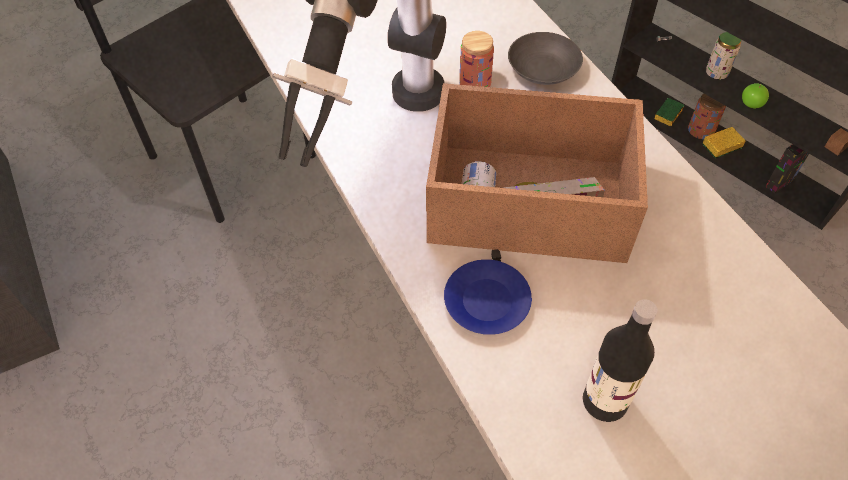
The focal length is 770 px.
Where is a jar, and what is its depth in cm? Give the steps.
Position in the image: (476, 59)
Opposite edges: (460, 58), (492, 59)
Apparent size = sqrt((492 - 460)^2 + (59 - 58)^2) = 32 px
Actual size ≈ 6.8 cm
Depth = focal length * actual size / apparent size = 770 * 6.8 / 32 = 163.6 cm
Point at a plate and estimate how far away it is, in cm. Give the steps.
Position in the image: (487, 297)
Opposite edges: (444, 297), (531, 297)
Apparent size = 531 - 444 = 87 px
Actual size ≈ 15.7 cm
Depth = focal length * actual size / apparent size = 770 * 15.7 / 87 = 139.0 cm
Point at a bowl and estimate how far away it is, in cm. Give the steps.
Position in the image: (545, 57)
Opposite edges: (508, 58), (582, 58)
Apparent size = 582 - 508 = 74 px
Actual size ≈ 16.6 cm
Depth = focal length * actual size / apparent size = 770 * 16.6 / 74 = 172.7 cm
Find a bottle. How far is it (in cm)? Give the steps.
Position in the image: (621, 365)
Opposite edges: (600, 348), (646, 371)
Apparent size = sqrt((646 - 600)^2 + (371 - 348)^2) = 51 px
Actual size ≈ 7.3 cm
Depth = focal length * actual size / apparent size = 770 * 7.3 / 51 = 110.2 cm
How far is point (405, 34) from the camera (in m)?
1.542
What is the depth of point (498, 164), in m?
1.591
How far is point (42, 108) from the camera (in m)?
2.753
